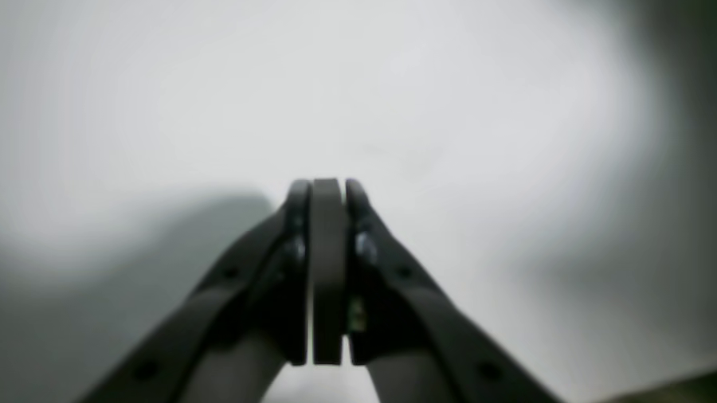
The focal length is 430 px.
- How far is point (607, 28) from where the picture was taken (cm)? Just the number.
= 14.7
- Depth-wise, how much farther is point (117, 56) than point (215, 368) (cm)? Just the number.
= 7.2
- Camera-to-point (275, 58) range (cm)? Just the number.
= 14.0
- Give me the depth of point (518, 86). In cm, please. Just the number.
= 14.6
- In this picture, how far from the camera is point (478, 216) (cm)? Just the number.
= 14.8
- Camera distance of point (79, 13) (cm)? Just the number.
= 13.7
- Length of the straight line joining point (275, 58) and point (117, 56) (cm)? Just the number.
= 5.3
